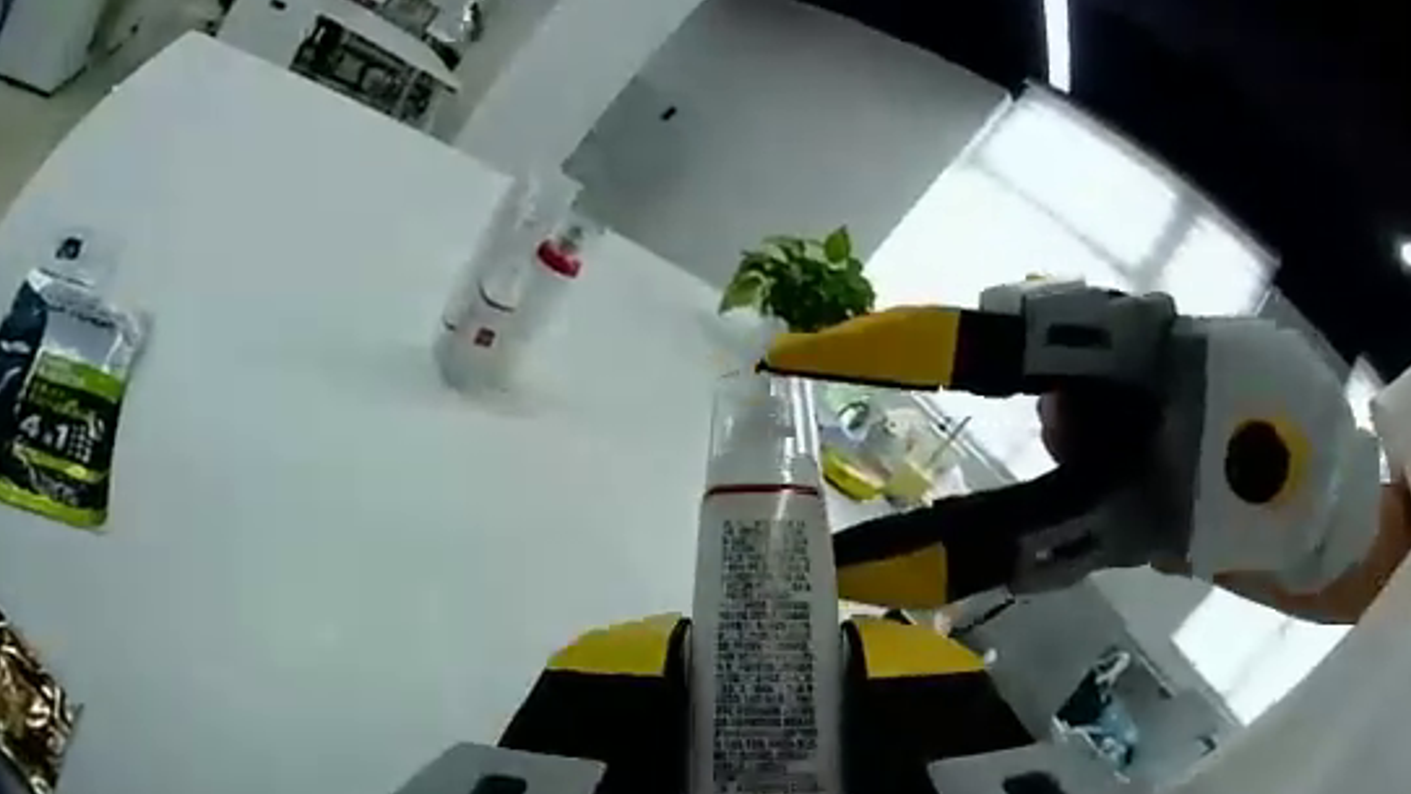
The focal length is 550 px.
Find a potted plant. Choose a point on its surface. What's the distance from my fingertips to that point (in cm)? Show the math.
Where the fingertips would meet: pixel (749, 580), depth ~ 12.4 cm
Potted plant: pixel (805, 282), depth ~ 119.6 cm
Ahead = object depth - fingertip depth = 119.6 - 12.4 = 107.2 cm
Right of the fingertips ~ 10.3 cm
Down from the fingertips ~ -23.9 cm
Distance = sqrt(ahead**2 + right**2 + down**2) = sqrt(107.2**2 + 10.3**2 + (-23.9)**2) = 110.3 cm
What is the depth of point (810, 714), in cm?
7.8
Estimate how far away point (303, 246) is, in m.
0.361
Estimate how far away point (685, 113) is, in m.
3.259
